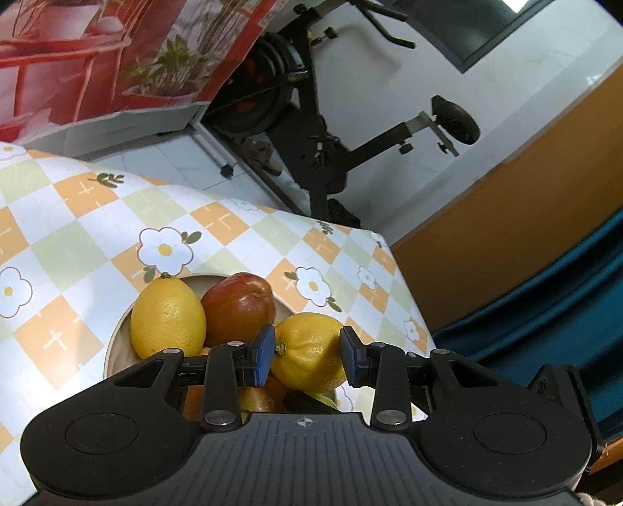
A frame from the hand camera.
Q: Tell me if the yellow lemon seen at column 307, row 350 is farther away than the exercise bike seen at column 311, row 129.
A: No.
Q: Tell me if the beige bowl seen at column 116, row 334 is farther away than the red apple seen at column 239, row 307.
A: No.
Q: Tell me if point column 272, row 278 is farther away than point column 243, row 171.
A: No.
Q: Tell me if point column 255, row 152 is farther away than point column 462, row 417.
A: Yes.
Q: Tell me if point column 147, row 271 is farther away than point column 309, row 182.
A: No.
Q: Tell me how far into the scene point column 445, row 170 sits, measured from the camera.
A: 116.0 cm.
